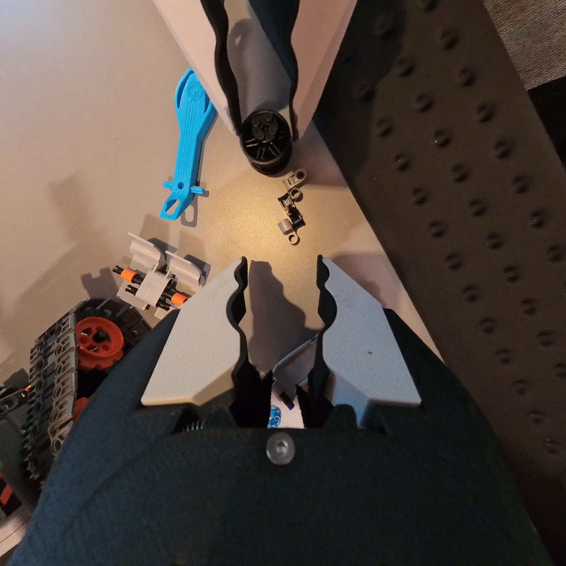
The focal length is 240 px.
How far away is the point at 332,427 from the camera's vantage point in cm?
5.5

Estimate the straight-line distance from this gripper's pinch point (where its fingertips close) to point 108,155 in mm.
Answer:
146

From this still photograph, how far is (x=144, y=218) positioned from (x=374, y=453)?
18.9 centimetres

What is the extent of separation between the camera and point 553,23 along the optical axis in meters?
0.76

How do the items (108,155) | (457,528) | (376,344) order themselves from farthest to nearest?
(108,155)
(376,344)
(457,528)

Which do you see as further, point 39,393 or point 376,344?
point 39,393

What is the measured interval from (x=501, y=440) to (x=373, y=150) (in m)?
0.20

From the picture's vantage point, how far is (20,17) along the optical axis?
0.16 metres

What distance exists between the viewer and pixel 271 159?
140 mm

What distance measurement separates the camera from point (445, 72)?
126 mm

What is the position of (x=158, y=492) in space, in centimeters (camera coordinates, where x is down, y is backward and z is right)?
(3.8, -4.3, -2.3)

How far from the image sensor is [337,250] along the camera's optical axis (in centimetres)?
16.2

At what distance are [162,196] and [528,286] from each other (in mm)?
236

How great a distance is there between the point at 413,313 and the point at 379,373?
0.11 m

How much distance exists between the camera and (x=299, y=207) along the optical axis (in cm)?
16.1

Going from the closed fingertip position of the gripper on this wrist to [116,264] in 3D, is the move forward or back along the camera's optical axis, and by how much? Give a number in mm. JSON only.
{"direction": "forward", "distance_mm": 26}

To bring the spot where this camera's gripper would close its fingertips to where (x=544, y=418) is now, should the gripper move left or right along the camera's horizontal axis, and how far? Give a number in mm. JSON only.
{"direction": "right", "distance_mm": 157}

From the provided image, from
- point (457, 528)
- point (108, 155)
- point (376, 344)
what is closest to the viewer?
point (457, 528)

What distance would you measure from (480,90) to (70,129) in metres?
0.26

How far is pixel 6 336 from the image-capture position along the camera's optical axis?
19.3 cm

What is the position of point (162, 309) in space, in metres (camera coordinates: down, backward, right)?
(0.019, -0.172, -0.088)

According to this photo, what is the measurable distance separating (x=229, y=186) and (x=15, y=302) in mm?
196

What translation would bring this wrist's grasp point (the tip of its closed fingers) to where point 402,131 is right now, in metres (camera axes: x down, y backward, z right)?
(-0.069, 0.019, 0.067)

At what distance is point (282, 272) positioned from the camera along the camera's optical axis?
167 mm

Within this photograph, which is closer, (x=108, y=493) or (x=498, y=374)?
(x=108, y=493)

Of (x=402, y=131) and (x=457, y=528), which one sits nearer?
(x=457, y=528)

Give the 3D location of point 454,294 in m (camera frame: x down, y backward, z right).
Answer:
(0.007, -0.141, 0.102)
